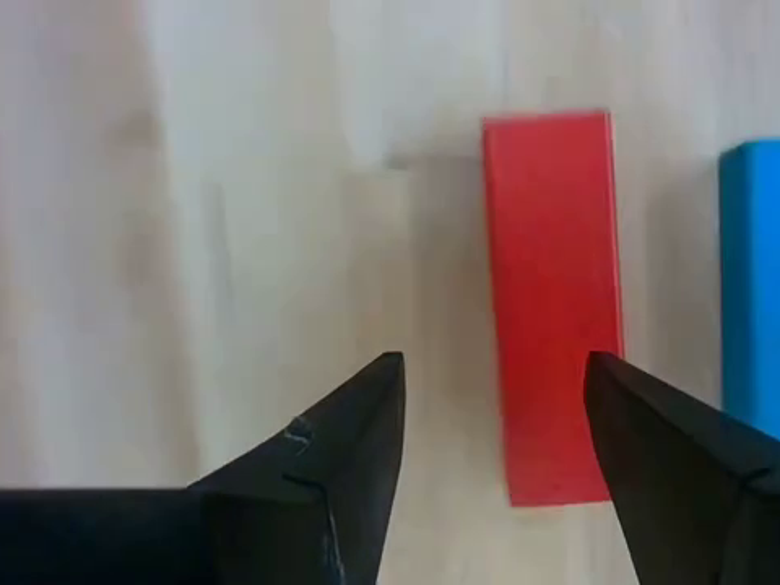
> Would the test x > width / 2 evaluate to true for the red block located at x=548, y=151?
Yes.
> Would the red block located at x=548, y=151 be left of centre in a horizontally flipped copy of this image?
Yes.
